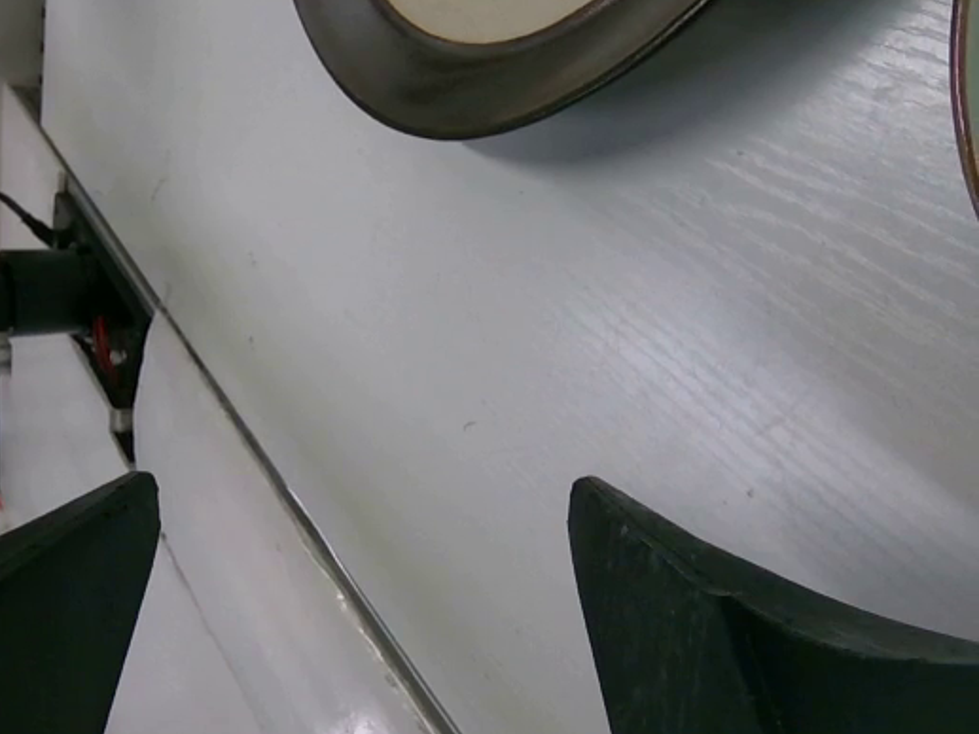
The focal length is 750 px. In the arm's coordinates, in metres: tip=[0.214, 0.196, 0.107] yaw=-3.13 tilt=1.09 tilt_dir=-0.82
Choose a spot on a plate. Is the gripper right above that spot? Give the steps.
Plate: at (451, 40)
Going straight down, the gripper lands at: (640, 431)
Error right in the picture ≈ -0.056 m
Error up in the picture ≈ 0.112 m
Picture right, in the arm's axes = (cos(yaw), sin(yaw)) = (cos(-3.13), sin(-3.13)) = (-1.000, -0.012)
Picture up, in the arm's axes = (-sin(yaw), cos(yaw)) = (0.012, -1.000)
Move = error right × picture right + error up × picture up = -0.056 × (-1.000, -0.012) + 0.112 × (0.012, -1.000) = (0.057, -0.111) m
Target = tip + move = (0.214, 0.196) + (0.057, -0.111) = (0.271, 0.085) m
Length of the move = √(0.057² + (-0.111)²) = 0.125 m
Lined up (within 0.02 m)? 0.125 ≥ 0.02, so no
